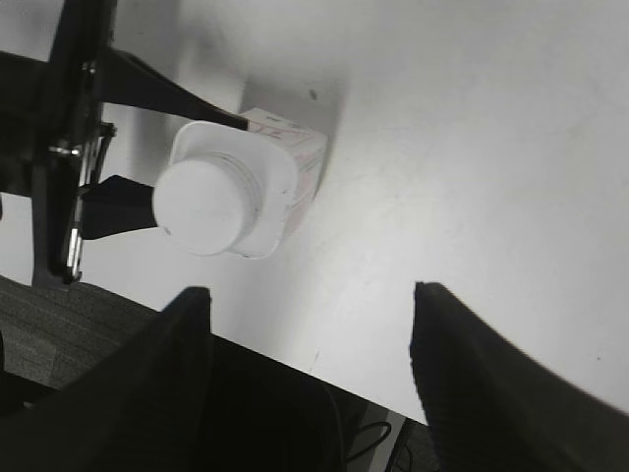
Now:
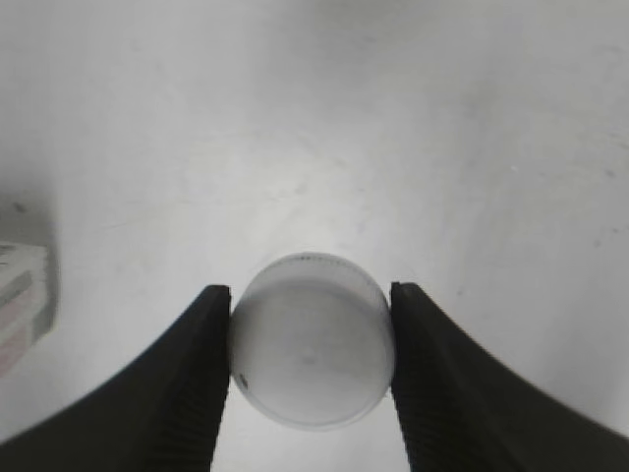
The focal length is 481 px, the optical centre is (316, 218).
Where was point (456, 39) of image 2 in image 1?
out of view
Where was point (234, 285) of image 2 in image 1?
[479, 209]
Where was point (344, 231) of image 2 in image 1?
[610, 179]
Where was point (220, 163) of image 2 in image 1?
[509, 88]
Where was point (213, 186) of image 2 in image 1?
[495, 109]
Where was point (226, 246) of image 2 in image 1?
[485, 169]
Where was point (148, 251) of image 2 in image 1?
[410, 159]
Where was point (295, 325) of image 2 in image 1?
out of view
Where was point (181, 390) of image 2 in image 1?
on the gripper
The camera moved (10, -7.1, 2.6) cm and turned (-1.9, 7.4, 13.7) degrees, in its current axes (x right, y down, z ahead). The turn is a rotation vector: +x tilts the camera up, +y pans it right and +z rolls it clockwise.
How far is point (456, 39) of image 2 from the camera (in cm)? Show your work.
In image 1: out of view, so can't triangulate
Estimated depth ≈ 22.6 cm
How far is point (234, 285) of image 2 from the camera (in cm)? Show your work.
In image 1: (479, 209)
Lens distortion: small
Corrected for the turn = (479, 209) rotated by (1.9, -7.4, -13.7) degrees = (405, 164)
Disparity in x = 405 - 234 = 171 px
Pixels from centre = 405 - 316 = 89 px
Depth = (focal length * move right - pixels from centre * move ahead) / disparity = (481 * 10 - 89 * 2.6) / 171 = (4810 - 231.4) / 171 = 4578.6 / 171 = 26.8 cm
